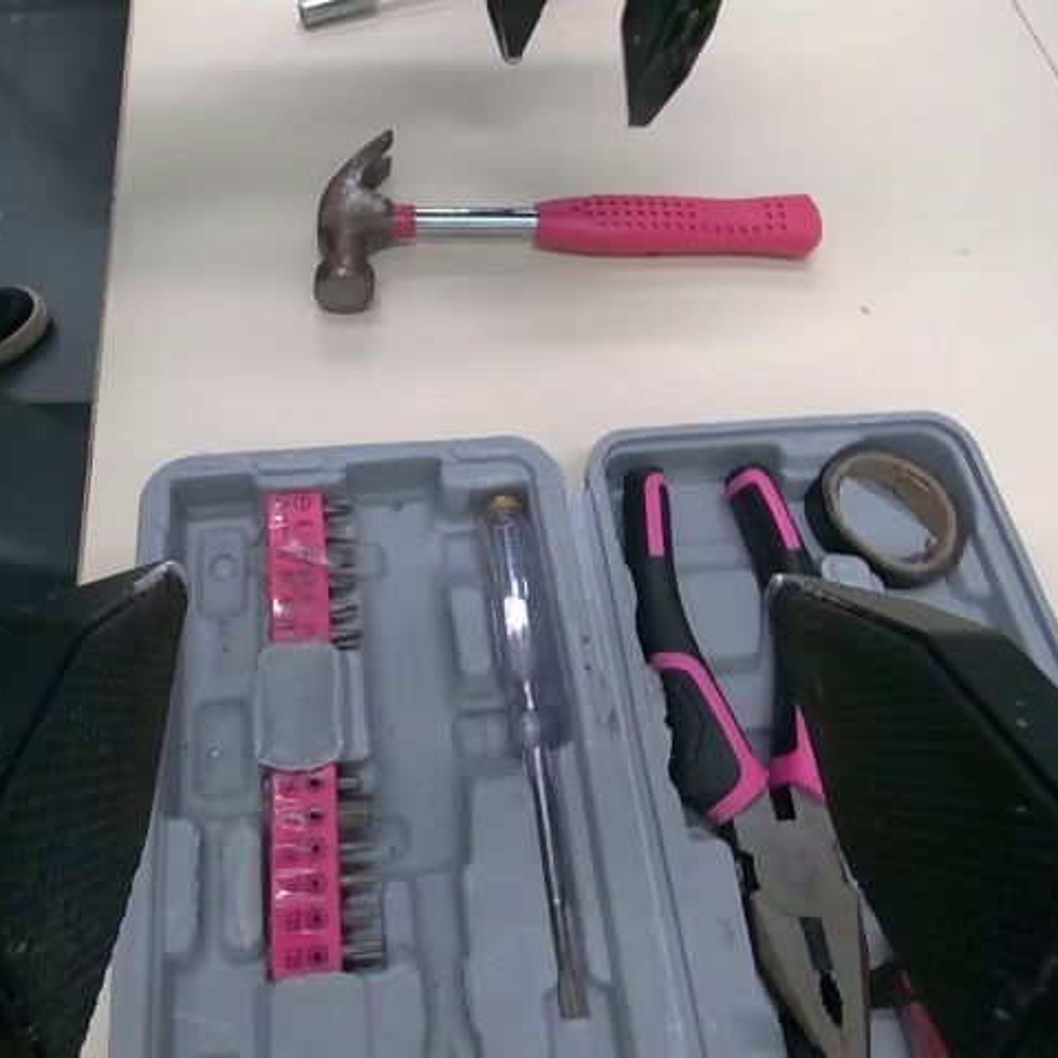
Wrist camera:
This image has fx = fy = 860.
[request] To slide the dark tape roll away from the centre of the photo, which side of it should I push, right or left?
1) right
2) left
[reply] 2)
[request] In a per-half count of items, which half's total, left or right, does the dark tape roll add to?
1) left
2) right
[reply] 2)
